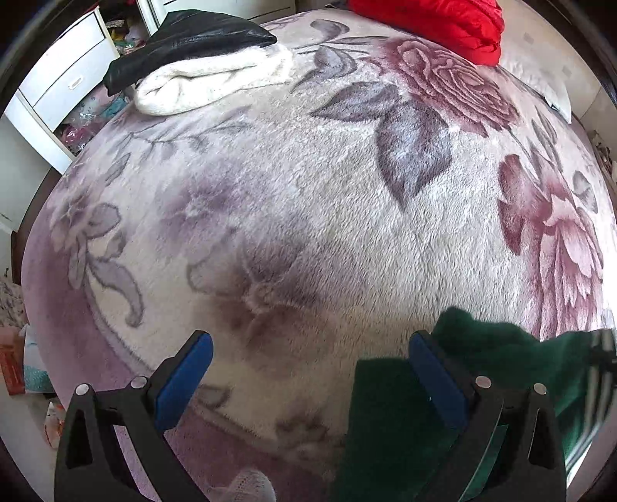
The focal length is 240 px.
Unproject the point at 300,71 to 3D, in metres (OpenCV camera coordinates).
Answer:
(-0.016, -0.335, 0.317)

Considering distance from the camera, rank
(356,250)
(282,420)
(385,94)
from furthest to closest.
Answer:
(385,94) → (356,250) → (282,420)

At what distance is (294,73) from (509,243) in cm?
41.9

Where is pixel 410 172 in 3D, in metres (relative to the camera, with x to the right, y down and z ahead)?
(0.115, -0.103, 0.240)

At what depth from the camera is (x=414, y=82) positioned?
0.316 meters

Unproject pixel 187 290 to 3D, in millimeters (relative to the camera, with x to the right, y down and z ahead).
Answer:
(-116, 27, 202)

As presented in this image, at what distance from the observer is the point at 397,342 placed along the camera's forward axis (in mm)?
185

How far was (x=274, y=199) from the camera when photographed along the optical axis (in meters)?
0.230

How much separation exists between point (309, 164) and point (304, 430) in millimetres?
262

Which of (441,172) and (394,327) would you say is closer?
(394,327)

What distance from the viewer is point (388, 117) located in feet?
0.894

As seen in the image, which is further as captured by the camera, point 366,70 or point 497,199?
point 366,70

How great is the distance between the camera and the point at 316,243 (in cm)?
21.4

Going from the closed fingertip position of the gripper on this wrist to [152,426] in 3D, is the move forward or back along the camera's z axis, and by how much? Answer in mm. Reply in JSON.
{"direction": "back", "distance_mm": 87}

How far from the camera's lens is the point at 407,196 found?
9.05 inches

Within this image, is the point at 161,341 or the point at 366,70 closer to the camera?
the point at 161,341

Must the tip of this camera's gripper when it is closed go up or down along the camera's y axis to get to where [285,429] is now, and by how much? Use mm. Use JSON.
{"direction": "down", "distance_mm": 108}

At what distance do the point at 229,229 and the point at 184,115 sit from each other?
0.249m

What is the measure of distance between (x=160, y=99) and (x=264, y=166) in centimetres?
21.3

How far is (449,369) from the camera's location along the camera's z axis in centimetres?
7.5

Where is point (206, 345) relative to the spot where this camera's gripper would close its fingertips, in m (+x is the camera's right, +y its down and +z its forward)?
(-0.051, 0.007, -0.026)

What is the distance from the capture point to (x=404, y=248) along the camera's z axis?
21.2cm

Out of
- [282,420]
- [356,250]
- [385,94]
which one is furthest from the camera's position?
[385,94]

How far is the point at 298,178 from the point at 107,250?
10.23 inches

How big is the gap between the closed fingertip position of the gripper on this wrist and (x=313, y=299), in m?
0.068

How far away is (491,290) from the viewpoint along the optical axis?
193 mm

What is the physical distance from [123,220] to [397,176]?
1.120ft
